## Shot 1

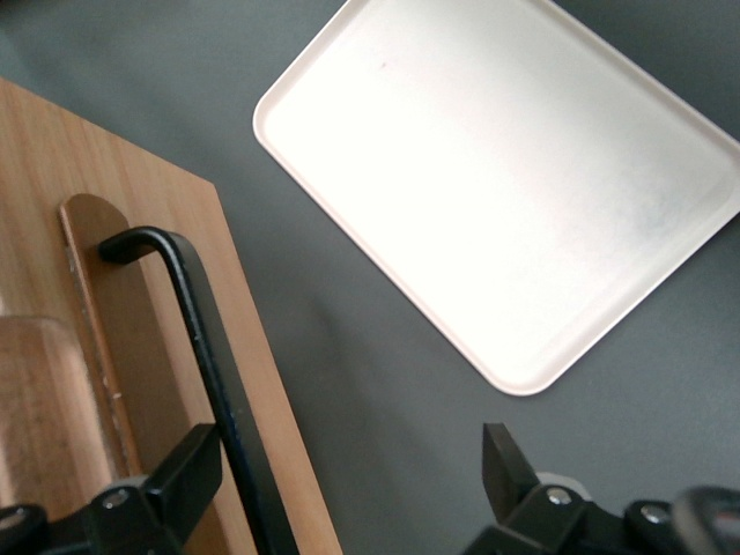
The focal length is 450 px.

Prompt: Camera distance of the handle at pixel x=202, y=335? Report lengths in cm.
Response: 15.9

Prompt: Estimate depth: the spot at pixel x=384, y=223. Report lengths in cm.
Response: 41.5

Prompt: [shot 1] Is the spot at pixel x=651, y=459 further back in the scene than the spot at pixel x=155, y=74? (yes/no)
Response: No

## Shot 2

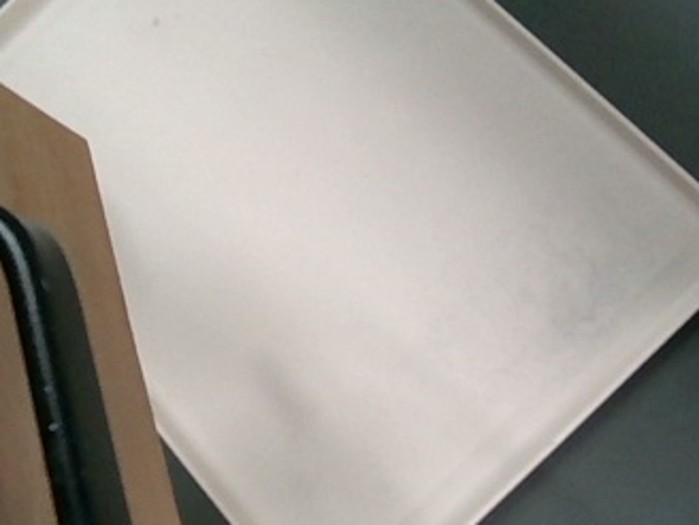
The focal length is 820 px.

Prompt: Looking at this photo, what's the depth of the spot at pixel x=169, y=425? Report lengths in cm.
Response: 41.7

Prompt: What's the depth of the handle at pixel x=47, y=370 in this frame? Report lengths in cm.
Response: 13.9

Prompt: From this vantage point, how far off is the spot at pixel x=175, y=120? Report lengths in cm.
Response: 44.5

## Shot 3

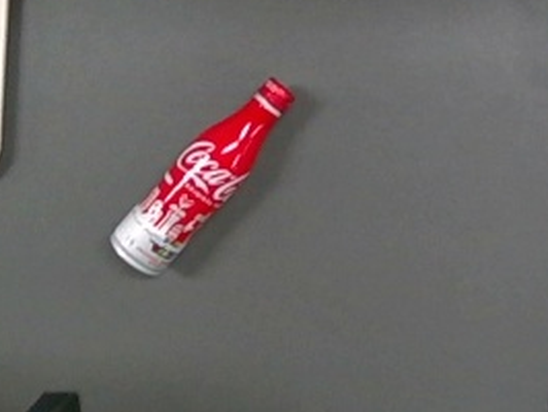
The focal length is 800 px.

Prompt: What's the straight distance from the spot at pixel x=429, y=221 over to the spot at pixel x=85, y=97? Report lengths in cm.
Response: 31.5

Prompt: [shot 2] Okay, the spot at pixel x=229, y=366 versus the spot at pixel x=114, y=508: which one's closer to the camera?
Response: spot at pixel x=114, y=508

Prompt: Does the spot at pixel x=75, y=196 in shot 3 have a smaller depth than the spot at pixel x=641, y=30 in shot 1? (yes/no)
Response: No

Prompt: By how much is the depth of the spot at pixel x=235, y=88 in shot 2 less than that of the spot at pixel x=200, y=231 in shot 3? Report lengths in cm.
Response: 25.6

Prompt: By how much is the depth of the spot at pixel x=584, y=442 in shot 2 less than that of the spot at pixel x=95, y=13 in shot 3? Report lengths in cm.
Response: 31.8

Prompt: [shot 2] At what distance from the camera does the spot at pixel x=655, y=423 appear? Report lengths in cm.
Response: 36.9

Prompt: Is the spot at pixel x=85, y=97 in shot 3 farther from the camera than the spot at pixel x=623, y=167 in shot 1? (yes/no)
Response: Yes

